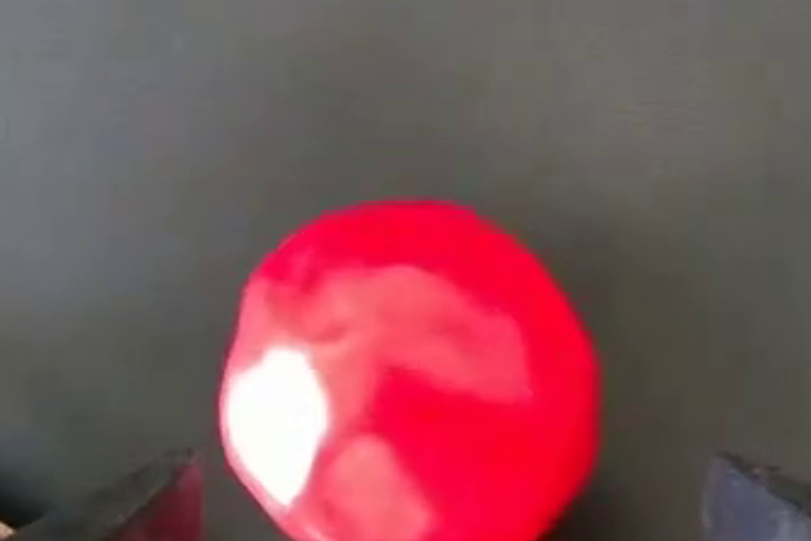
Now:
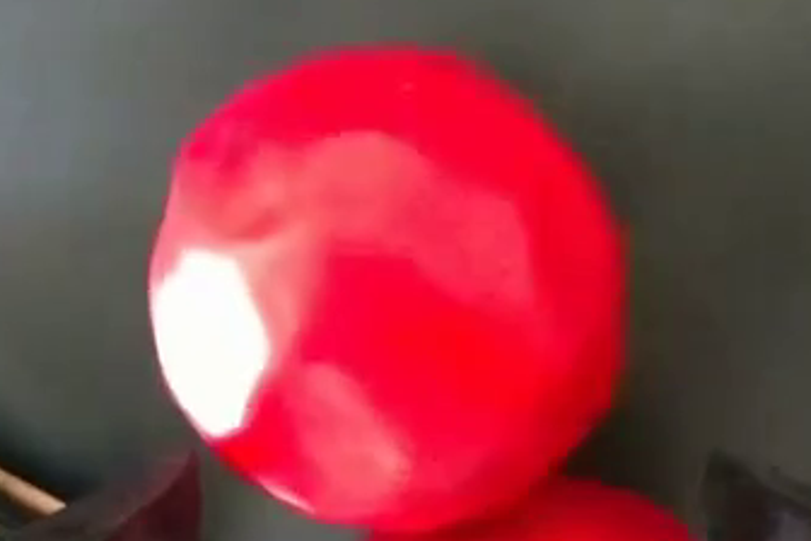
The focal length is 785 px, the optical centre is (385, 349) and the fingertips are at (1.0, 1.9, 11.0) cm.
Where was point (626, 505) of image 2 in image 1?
out of view
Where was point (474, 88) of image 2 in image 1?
[493, 234]
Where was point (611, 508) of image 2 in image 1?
out of view
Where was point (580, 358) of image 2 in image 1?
[565, 446]
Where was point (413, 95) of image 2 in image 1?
[451, 239]
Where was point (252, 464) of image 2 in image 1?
[303, 518]
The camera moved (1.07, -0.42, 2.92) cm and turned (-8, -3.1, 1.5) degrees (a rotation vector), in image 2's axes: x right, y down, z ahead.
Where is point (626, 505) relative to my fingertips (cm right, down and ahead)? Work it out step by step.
Same point in image 1: out of view, so can't triangulate
Estimated depth ≈ 11.2 cm
Right of the camera = (x - centre x) × depth / focal length = (626 - 385) × 11.2 / 785 = 3.4 cm
Down from the camera = (y - centre y) × depth / focal length = (505 - 349) × 11.2 / 785 = 2.2 cm
From the fingertips = (right, down, depth) - fingertips = (3.4, 2.2, 11.2) - (1.0, 1.9, 11.0) = (2.4, 0.3, 0.2) cm
Would closing now pinch that exact spot? maybe
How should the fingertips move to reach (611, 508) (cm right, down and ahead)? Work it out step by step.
Same point in image 1: out of view, so can't triangulate
Estimated depth ≈ 11.0 cm
Right of the camera = (x - centre x) × depth / focal length = (611 - 385) × 11.0 / 785 = 3.2 cm
Down from the camera = (y - centre y) × depth / focal length = (508 - 349) × 11.0 / 785 = 2.2 cm
From the fingertips = (right, down, depth) - fingertips = (3.2, 2.2, 11.0) - (1.0, 1.9, 11.0) = (2.2, 0.3, 0.0) cm
Would closing now pinch that exact spot? maybe
